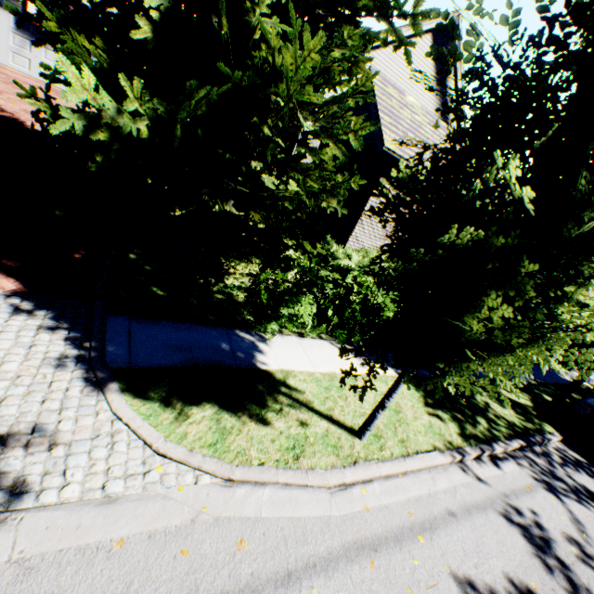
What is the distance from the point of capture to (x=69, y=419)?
3.33 meters

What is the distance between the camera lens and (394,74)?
50.8ft

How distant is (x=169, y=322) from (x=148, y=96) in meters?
3.62

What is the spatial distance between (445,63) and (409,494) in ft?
18.7

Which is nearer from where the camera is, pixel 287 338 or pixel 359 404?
pixel 359 404

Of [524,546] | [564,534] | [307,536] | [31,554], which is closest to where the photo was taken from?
[31,554]

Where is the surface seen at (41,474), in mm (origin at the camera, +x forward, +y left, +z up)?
(2818, 2426, -1687)

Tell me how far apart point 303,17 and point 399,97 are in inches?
283

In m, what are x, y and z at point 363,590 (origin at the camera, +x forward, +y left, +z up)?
(3.12, -0.70, -3.09)

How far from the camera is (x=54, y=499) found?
8.89ft

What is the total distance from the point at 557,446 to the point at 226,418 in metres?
8.83

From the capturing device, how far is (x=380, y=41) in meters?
5.12

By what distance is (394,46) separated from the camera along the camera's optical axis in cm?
514

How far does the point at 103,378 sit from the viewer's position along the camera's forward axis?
390 centimetres

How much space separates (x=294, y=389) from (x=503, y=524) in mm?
3888

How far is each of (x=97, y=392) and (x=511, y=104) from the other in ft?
18.7

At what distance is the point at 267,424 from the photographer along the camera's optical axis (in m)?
4.35

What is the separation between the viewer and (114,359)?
13.9ft

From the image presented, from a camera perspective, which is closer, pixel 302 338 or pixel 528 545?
pixel 528 545

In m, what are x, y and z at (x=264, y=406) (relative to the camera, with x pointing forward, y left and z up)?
(4.61, 0.51, -1.71)

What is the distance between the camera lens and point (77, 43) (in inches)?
147

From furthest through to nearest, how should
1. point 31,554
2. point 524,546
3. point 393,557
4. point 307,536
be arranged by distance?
point 524,546 → point 393,557 → point 307,536 → point 31,554
